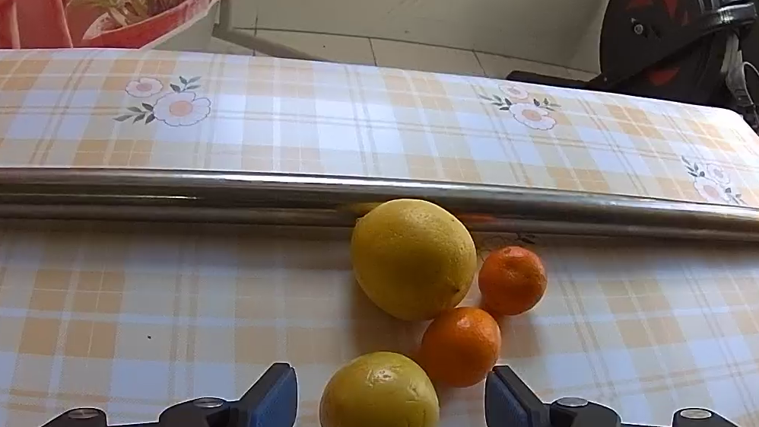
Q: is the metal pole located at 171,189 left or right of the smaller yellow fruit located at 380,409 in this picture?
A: left
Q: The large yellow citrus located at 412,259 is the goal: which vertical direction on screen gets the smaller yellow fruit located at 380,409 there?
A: up
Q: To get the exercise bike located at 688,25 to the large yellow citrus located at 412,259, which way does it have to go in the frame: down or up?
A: down
